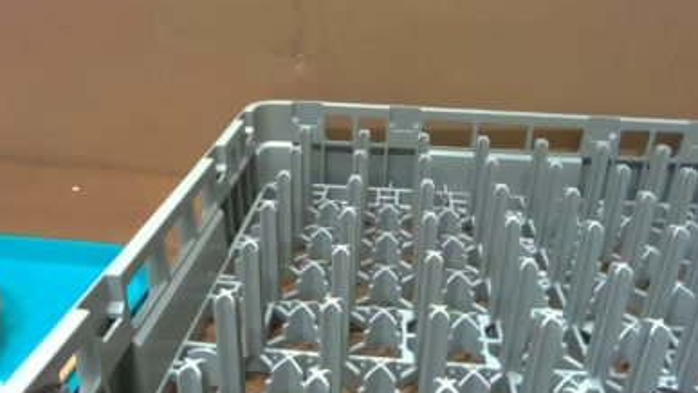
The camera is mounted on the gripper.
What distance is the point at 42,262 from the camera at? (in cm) 48
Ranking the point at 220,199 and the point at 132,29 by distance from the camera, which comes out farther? point at 132,29
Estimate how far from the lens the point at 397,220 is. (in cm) 53
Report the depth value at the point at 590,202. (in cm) 55
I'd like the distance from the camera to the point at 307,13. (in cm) 57
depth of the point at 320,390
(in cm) 25
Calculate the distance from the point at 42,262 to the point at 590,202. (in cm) 49
